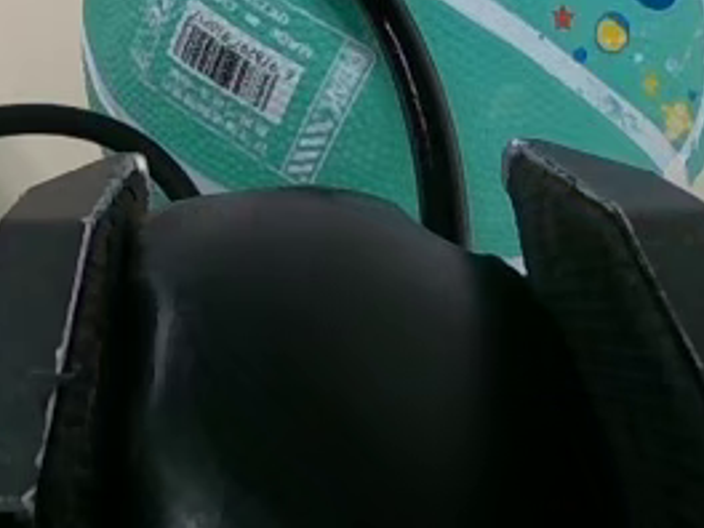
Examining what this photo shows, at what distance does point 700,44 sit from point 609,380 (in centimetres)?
18.0

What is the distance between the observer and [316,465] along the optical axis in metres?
0.069

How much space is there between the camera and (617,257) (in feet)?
0.243

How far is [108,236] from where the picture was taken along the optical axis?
78 mm

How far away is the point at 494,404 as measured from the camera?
0.249 feet

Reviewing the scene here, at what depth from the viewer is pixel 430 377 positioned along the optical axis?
0.075 meters

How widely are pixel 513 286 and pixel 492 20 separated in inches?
5.35

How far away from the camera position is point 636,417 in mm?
72

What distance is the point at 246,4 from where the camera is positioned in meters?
0.215

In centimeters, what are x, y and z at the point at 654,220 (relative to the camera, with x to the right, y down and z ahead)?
(2.1, -0.3, 7.4)

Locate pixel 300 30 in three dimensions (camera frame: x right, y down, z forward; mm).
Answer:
(-11, -48, 212)

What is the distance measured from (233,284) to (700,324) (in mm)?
31

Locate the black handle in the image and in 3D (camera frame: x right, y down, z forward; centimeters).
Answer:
(305, 462), at (-0.3, 1.2, 6.9)

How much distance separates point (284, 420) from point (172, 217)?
0.83 inches

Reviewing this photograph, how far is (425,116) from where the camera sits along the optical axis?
0.562 ft
